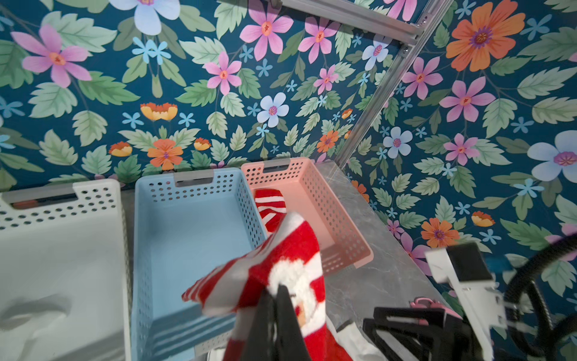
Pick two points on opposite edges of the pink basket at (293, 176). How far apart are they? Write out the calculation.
True size ≈ 30.7 cm
Edges: (270, 160), (346, 266)
Size in the image = √((346 − 270)² + (266 − 160)²) = 130 px
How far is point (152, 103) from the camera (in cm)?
37.4
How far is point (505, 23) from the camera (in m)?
0.399
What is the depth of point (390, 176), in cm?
65.7
